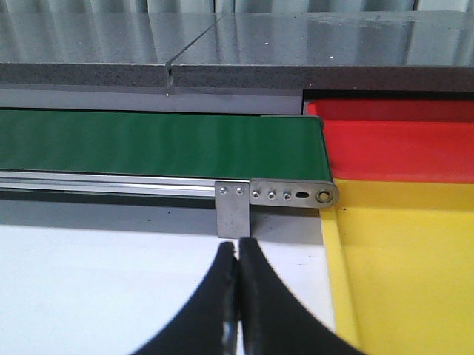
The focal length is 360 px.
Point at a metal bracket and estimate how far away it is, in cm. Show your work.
Position in the image: (232, 203)
Edge pixels: (216, 210), (249, 209)
Size in pixels = √((249 - 216)² + (210 - 209)²) = 33 px
True size ≈ 3.2 cm
Distance from the camera = focal length × true size / size in pixels = 360 × 3.2 / 33 = 34.9 cm
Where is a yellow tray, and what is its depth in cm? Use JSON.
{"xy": [398, 238], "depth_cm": 36.1}
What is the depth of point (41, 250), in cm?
36.8
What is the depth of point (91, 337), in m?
0.282
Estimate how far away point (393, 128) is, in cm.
58.2
